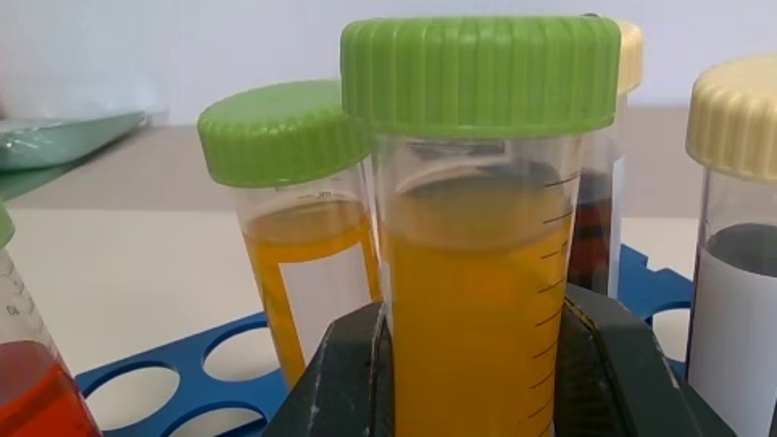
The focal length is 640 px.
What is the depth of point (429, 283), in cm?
7.7
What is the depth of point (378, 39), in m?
0.07
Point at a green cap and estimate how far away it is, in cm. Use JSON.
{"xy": [473, 76], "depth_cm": 6.6}
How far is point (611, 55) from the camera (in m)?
0.07
